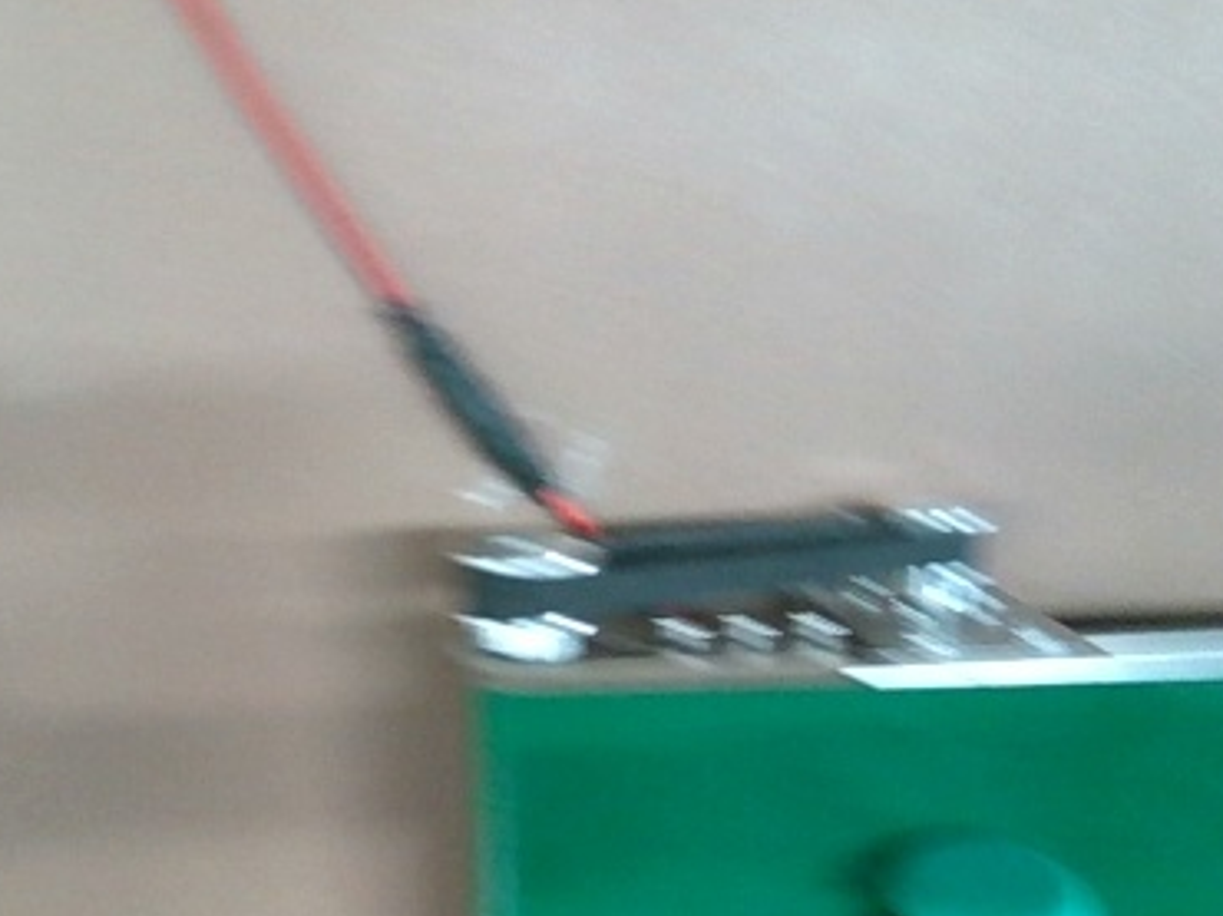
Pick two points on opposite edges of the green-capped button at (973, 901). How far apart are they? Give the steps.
Actual span ≈ 4.8 cm
Opposite edges: (887, 901), (1099, 901)
Span in the image = 1099 − 887 = 212 px
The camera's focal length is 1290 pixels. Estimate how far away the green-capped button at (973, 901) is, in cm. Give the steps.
Distance = focal length × actual span ÷ span in the image = 1290 × 4.8 ÷ 212 = 29.2 cm
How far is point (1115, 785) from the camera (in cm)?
27.4
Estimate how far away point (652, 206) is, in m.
0.305
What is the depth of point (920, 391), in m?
0.321
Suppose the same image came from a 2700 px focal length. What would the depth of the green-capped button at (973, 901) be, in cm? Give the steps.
Distance = focal length × actual span ÷ span in the image = 2700 × 4.8 ÷ 212 = 61.1 cm
